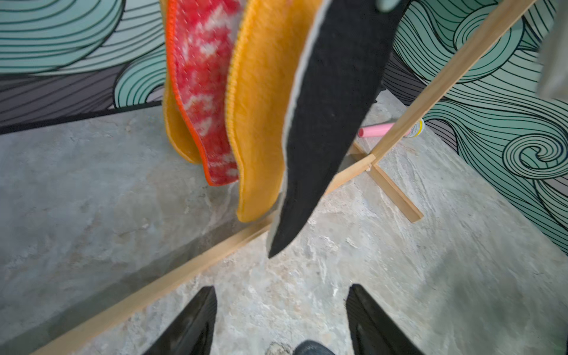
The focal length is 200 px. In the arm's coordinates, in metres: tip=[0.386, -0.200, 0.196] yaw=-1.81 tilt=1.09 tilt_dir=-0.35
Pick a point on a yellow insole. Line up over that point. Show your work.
Yellow insole: pixel (277, 21)
Going straight down, the gripper lands at: (248, 316)
Gap right in the image ~ -0.015 m, after correcting for the viewing angle (in raw pixels, the point is right of the landing spot)
Gap up in the image ~ 0.107 m
Image right, in the arm's axes = (cos(yaw), sin(yaw)) = (cos(-1.81), sin(-1.81)) = (-0.237, -0.972)
Image up, in the arm's axes = (-sin(yaw), cos(yaw)) = (0.972, -0.237)
Move = gap right * image right + gap up * image up = -0.015 * (-0.237, -0.972) + 0.107 * (0.972, -0.237) = (0.108, -0.011) m
Target = tip + move = (0.386, -0.200) + (0.108, -0.011) = (0.494, -0.211) m
Distance to move = sqrt(0.108**2 + (-0.011)**2) = 0.109 m
Already lined up (within 0.02 m)? 0.109 >= 0.02, so no
